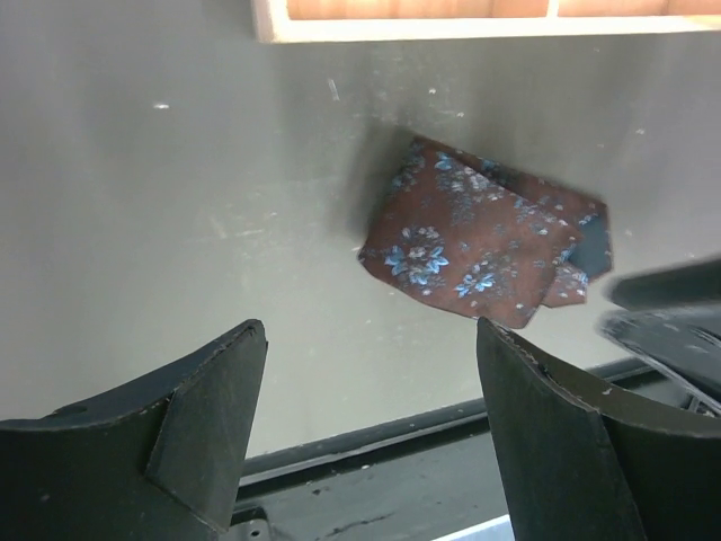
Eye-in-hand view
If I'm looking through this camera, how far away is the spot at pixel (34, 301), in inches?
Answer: 8.3
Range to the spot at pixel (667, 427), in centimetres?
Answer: 5.8
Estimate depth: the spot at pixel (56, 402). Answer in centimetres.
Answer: 23.8
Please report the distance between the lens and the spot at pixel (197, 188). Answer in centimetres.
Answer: 21.2
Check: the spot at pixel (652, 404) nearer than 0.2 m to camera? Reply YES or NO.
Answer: YES.
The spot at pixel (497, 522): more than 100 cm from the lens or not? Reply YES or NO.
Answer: NO.
